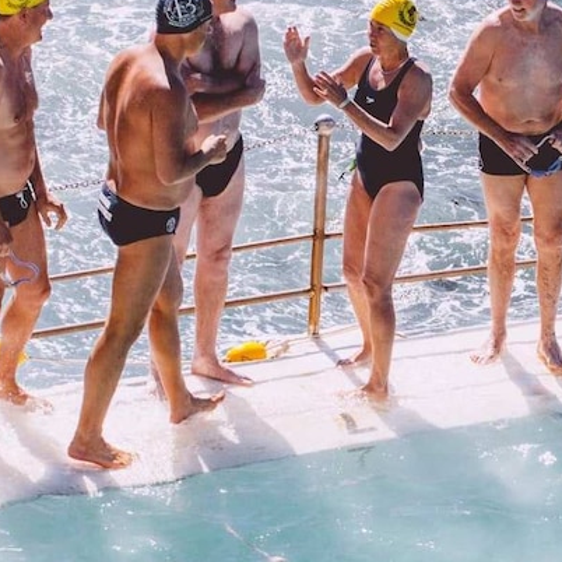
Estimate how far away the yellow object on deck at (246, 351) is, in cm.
1726.6
